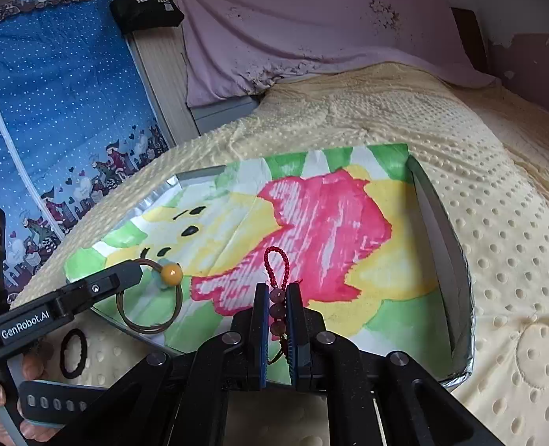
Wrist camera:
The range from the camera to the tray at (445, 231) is 14.1 centimeters.
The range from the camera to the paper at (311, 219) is 23.7 centimeters.
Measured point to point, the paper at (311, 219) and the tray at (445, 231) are 12.9 centimeters apart.
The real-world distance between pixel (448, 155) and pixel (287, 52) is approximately 117.6 centimeters.
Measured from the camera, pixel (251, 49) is 115.8 centimeters away.
